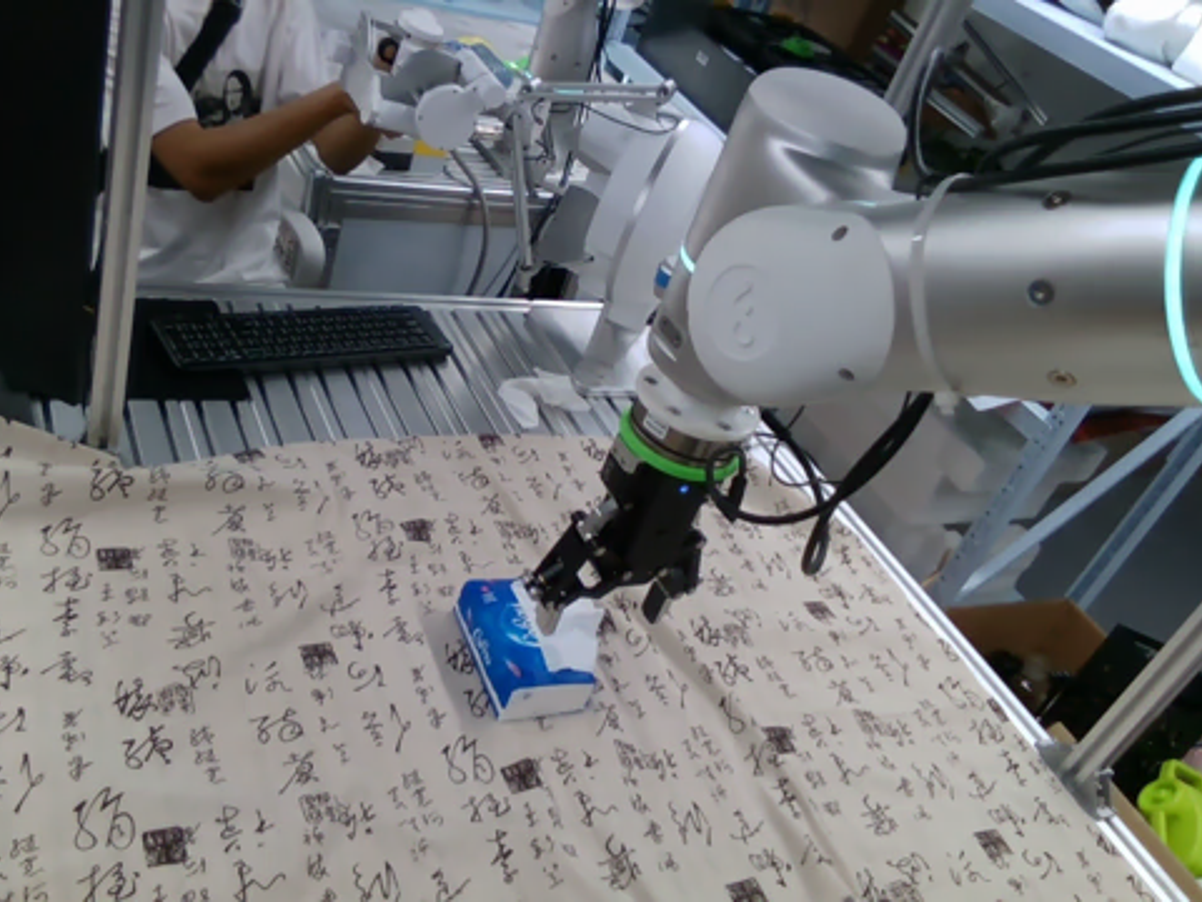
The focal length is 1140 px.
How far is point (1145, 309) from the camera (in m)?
0.414
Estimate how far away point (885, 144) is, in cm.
62.7
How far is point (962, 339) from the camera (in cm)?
47.4
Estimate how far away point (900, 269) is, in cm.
49.0
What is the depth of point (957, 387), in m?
0.499
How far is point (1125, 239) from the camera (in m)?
0.417
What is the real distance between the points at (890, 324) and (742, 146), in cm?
21.9
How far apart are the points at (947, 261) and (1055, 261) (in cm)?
4.6
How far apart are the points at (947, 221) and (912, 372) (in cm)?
6.6
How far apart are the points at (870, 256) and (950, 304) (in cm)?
4.5
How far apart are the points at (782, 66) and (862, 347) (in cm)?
21.6
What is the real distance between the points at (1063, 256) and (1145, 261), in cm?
3.0
